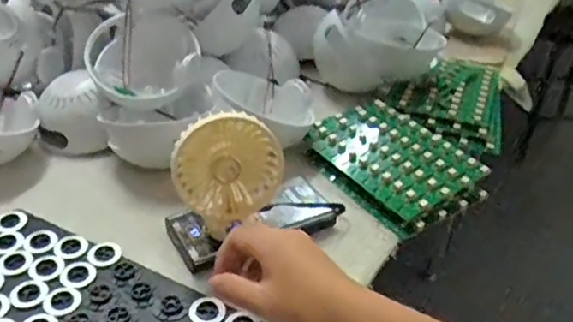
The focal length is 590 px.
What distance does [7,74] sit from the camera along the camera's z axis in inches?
25.89

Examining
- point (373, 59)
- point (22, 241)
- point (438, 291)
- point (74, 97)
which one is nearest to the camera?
point (22, 241)

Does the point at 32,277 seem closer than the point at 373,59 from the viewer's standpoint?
Yes

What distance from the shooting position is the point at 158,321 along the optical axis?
44.9 centimetres

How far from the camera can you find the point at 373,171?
60.0 cm

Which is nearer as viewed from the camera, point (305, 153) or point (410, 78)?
point (305, 153)

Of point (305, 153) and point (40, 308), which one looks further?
point (305, 153)

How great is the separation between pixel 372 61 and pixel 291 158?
6.74 inches

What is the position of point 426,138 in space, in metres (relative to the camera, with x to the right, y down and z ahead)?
(0.154, -0.025, 0.647)

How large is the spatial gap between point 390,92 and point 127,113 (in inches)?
12.33

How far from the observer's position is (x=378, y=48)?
73.3 centimetres

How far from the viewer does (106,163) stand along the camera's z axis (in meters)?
0.593

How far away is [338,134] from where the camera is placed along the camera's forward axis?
0.656 m

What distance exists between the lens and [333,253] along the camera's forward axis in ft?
1.818

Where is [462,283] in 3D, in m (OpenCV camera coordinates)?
(0.173, 0.120, 0.577)

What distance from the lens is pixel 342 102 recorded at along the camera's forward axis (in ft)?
2.370

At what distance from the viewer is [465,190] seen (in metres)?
0.591

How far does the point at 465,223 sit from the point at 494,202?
0.042 meters

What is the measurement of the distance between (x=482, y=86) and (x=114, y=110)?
48.3cm

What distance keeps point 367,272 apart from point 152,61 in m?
0.331

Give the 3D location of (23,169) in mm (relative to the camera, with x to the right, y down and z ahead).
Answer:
(-275, 9, 612)

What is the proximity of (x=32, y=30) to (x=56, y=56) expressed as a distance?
0.199 feet

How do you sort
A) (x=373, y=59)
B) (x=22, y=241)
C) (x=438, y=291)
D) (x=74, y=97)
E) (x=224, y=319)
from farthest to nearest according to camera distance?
(x=373, y=59), (x=74, y=97), (x=438, y=291), (x=22, y=241), (x=224, y=319)
